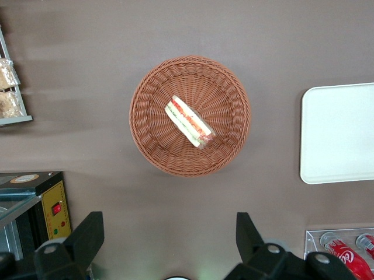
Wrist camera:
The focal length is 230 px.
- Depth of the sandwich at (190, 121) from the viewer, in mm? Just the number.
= 507
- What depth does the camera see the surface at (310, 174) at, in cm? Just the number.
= 63.0
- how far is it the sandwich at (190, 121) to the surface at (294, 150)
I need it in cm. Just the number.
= 31.6
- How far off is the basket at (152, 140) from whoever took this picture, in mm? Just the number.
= 598
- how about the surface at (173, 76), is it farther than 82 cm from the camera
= no
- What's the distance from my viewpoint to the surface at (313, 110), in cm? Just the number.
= 59.1
